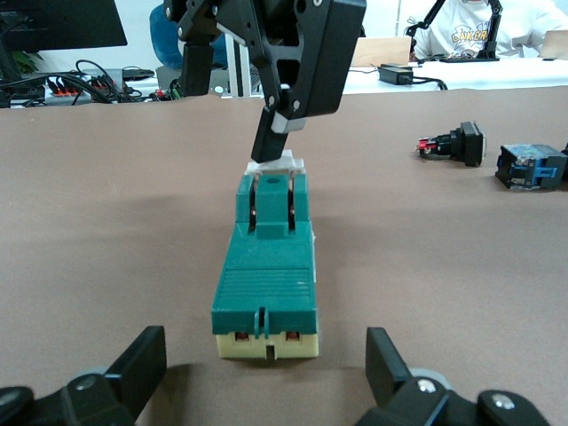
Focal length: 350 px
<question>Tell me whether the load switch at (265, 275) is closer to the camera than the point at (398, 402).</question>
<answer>no</answer>
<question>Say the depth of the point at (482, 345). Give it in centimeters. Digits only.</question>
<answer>15.4</answer>
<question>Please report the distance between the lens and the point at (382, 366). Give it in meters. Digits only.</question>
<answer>0.125</answer>
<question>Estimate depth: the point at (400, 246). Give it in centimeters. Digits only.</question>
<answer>22.6</answer>
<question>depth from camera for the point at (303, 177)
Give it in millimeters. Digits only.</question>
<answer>209</answer>
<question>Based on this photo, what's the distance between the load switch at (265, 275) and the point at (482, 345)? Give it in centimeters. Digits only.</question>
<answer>10.3</answer>
